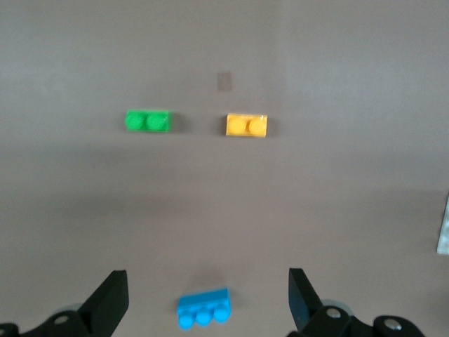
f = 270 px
> What's the distance from the claw tips to the block at (201, 307), in inches?
The fingertips are 14.6 inches from the block at (201, 307).
> Does the green two-stud brick lie closer than 20 inches to the tips of the claw?
Yes.
